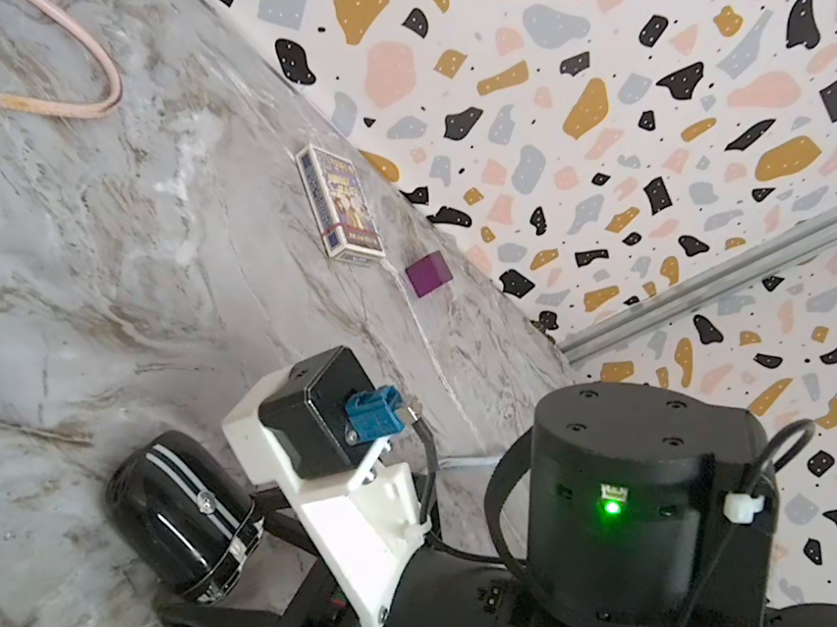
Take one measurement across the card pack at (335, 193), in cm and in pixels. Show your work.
Physical span: about 9.2 cm
Edge pixels: (320, 147), (357, 259)
Apparent span = sqrt((357 - 320)^2 + (259 - 147)^2) = 118 px
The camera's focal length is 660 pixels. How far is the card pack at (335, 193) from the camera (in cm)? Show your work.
Depth = focal length * physical span / apparent span = 660 * 9.2 / 118 = 51.5 cm
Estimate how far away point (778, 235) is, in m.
0.833
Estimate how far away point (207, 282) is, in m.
0.393
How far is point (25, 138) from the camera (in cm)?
32.6
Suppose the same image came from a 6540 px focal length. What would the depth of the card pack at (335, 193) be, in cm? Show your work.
Depth = focal length * physical span / apparent span = 6540 * 9.2 / 118 = 509.9 cm
